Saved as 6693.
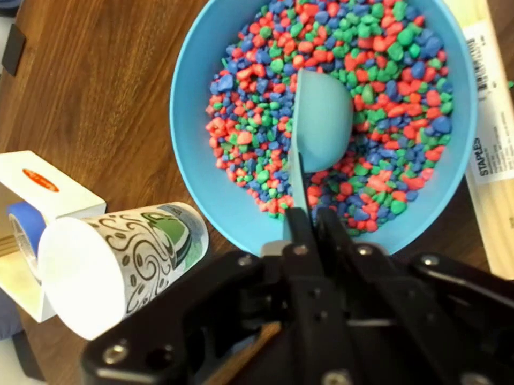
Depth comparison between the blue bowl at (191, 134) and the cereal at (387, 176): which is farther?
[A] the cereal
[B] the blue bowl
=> [B]
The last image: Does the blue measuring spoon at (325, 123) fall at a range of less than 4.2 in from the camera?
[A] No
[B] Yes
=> [A]
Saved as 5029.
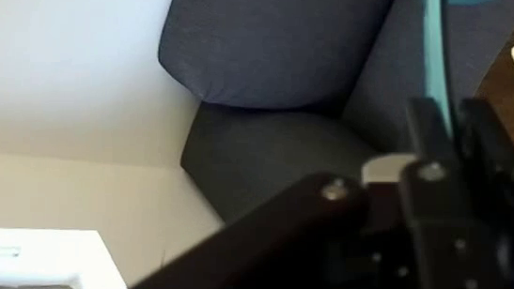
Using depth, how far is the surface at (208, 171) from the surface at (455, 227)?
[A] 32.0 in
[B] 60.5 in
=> [B]
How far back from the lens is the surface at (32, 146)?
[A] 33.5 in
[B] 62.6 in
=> [B]
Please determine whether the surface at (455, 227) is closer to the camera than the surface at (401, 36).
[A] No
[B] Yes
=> [B]
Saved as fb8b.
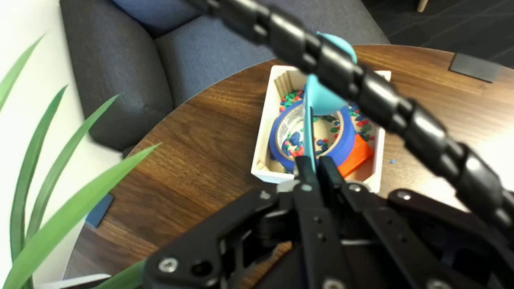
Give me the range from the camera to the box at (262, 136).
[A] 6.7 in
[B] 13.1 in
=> [B]
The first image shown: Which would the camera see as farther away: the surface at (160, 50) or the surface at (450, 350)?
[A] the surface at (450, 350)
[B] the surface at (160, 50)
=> [B]
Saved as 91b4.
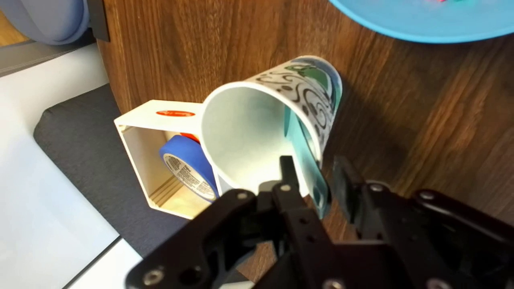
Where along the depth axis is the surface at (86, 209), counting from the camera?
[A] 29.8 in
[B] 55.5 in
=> [B]
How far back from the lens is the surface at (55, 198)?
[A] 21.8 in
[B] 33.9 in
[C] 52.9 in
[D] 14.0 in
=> [C]
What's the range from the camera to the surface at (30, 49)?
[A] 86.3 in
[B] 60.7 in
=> [B]
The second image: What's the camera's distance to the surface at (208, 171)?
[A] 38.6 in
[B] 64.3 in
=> [B]
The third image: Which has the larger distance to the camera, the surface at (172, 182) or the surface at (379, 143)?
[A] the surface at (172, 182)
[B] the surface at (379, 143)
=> [A]
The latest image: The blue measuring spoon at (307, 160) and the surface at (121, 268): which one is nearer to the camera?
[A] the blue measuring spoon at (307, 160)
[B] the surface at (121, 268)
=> [A]
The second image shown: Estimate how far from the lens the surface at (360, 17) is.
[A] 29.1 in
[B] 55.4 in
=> [B]
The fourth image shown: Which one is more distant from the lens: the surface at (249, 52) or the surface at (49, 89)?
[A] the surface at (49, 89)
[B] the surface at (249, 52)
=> [A]
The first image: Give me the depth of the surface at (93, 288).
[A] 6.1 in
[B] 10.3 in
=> [B]
